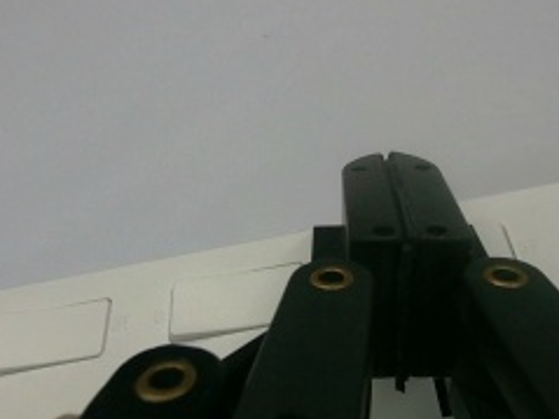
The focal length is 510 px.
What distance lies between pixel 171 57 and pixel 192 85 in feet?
0.08

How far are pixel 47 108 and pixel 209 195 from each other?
0.09 metres

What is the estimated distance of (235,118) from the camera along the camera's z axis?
18.9cm

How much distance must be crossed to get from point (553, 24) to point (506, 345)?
16.4 cm

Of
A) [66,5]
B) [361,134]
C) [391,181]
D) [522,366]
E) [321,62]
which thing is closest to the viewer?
[522,366]

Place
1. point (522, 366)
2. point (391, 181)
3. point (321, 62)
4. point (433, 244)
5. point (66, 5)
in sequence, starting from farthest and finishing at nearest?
point (66, 5)
point (321, 62)
point (391, 181)
point (433, 244)
point (522, 366)

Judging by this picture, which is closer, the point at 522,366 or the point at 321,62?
the point at 522,366

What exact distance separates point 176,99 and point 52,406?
0.405ft

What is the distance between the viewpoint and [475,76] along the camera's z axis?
0.17 m

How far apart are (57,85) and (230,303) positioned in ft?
0.51

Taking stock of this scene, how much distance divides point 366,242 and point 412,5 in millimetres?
153

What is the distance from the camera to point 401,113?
17.2 cm

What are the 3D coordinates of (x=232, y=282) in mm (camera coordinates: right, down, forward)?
(-10, 17, 120)

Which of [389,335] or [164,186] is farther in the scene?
[164,186]

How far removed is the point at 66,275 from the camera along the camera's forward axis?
0.546ft

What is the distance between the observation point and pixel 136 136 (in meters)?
0.20

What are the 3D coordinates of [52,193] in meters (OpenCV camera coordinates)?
(-0.078, -0.006, 0.189)

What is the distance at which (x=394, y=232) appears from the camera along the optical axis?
8.6cm

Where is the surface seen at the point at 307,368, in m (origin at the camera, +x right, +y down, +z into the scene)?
(0.003, 0.019, 0.060)

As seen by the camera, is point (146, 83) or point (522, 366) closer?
point (522, 366)

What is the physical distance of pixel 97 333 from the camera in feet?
0.40

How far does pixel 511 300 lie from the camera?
2.71 inches

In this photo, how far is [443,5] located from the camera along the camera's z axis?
0.20 meters
